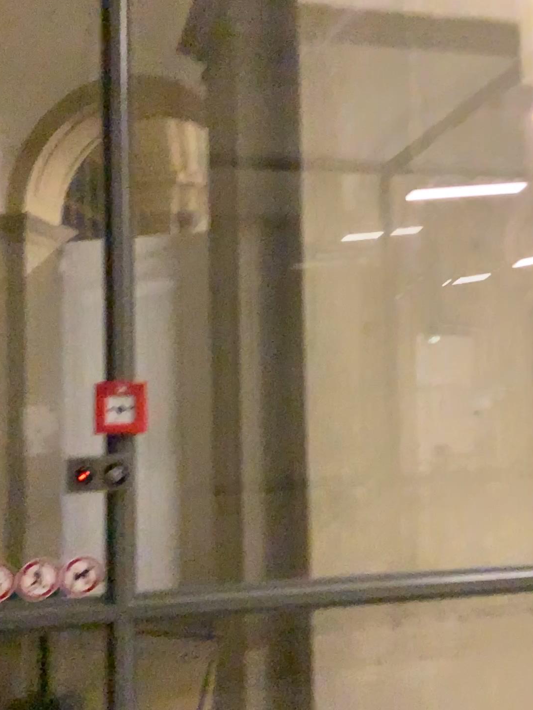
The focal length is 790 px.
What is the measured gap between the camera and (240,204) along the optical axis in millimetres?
2804

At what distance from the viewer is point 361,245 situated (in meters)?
2.70

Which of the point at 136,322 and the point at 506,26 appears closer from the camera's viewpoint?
the point at 136,322

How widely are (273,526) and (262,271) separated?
89cm

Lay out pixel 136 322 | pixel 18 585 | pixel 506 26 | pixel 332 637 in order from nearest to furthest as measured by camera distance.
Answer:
pixel 18 585, pixel 136 322, pixel 332 637, pixel 506 26

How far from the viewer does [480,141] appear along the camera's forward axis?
2849mm

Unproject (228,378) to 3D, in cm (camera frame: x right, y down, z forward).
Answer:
(-13, 8, 277)

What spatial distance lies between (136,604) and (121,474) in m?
0.35

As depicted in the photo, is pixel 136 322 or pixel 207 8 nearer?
pixel 136 322

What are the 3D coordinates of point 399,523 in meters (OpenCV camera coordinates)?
(0.45, 0.57, 2.67)

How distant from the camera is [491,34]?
114 inches

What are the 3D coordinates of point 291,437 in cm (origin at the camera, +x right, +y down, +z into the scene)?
(9, 28, 267)

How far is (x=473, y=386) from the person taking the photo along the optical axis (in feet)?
9.11

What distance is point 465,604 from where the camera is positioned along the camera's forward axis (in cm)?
269

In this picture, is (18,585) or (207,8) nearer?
(18,585)

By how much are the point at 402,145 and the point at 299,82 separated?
0.42m

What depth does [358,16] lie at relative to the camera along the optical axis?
2743 mm

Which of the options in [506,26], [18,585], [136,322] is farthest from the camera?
[506,26]

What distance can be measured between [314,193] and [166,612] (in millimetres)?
1431

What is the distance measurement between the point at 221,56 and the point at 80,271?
1.22m

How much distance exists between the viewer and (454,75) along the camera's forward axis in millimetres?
2838

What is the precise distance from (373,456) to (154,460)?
88cm

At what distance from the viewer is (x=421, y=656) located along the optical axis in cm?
265
